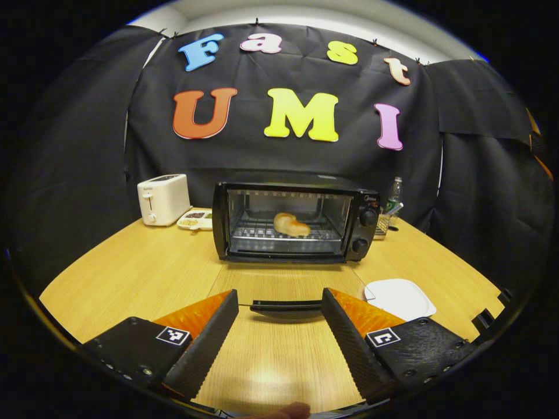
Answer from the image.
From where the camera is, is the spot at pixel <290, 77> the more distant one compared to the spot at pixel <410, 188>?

no

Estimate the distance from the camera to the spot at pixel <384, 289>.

30.5 centimeters

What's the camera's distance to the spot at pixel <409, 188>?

89.6 centimeters

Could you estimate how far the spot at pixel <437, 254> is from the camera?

43.1 centimeters

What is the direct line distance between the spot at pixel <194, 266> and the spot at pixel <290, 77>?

104.3 centimeters

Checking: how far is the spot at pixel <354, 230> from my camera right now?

37.8 centimeters

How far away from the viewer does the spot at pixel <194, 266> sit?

37.8 centimeters

